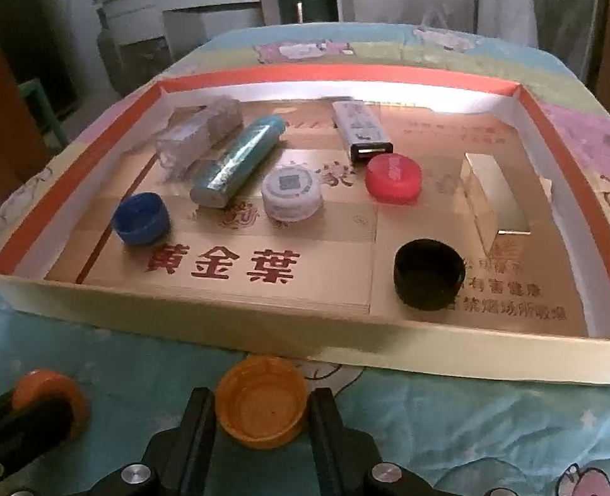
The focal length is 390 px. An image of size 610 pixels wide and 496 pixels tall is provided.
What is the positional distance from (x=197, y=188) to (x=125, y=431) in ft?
0.41

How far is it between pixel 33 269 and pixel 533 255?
0.869ft

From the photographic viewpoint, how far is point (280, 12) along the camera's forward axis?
1529 mm

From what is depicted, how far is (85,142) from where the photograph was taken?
0.31 meters

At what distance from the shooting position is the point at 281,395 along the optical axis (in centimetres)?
11.8

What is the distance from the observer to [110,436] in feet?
0.40

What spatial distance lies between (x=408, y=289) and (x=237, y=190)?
11.1cm

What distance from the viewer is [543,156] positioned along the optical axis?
0.21 meters

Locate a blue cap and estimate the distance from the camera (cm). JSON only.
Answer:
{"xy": [141, 218], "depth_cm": 18.8}

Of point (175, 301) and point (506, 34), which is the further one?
point (506, 34)

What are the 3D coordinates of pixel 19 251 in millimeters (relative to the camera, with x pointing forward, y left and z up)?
(173, 155, 3)

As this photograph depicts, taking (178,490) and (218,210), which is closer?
(178,490)

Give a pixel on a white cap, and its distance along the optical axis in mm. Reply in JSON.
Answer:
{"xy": [293, 194], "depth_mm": 187}

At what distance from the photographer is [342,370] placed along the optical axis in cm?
13.6

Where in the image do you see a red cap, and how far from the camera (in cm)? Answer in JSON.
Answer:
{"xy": [393, 176], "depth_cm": 19.2}

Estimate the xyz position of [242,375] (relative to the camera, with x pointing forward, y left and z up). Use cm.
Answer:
(12.0, 2.0, -4.1)

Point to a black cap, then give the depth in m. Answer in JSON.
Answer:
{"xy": [428, 272], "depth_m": 0.155}

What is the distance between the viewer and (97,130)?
323 millimetres

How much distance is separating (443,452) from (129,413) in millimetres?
116

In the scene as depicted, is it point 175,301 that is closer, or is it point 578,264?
point 175,301

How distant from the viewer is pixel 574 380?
0.12 m
